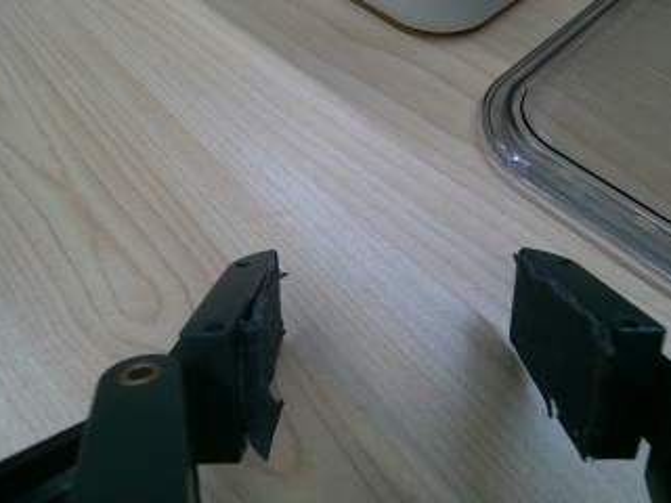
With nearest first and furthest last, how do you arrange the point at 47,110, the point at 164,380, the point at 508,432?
1. the point at 164,380
2. the point at 508,432
3. the point at 47,110

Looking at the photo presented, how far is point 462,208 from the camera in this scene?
0.420 ft

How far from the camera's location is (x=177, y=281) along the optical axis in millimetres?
117

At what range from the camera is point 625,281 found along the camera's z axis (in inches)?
4.56

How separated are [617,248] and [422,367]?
0.214 feet

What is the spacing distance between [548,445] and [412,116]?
4.01 inches

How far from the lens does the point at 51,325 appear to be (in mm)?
112

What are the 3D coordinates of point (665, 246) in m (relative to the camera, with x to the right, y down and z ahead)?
(0.091, -0.001, 0.120)

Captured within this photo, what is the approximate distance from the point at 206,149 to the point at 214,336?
8.9 centimetres

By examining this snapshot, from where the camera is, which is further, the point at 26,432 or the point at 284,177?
the point at 284,177

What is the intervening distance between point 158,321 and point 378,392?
0.055 m

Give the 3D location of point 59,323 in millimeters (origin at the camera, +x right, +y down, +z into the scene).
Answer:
(-66, 17, 112)

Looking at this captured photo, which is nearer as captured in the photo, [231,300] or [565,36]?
[231,300]

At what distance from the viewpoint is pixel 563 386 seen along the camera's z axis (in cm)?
7.2

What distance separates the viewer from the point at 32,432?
9.9 cm

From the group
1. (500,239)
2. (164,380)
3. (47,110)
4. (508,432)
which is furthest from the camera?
(47,110)

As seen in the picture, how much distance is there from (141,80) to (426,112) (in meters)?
0.096

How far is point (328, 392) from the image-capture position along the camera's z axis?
0.102 m

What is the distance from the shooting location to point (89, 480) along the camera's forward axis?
4.9 cm

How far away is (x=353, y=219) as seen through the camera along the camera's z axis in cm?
12.7

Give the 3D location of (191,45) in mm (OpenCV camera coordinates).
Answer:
(-51, -74, 166)

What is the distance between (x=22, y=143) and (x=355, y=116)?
4.03 inches

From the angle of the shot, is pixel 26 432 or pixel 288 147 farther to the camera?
pixel 288 147
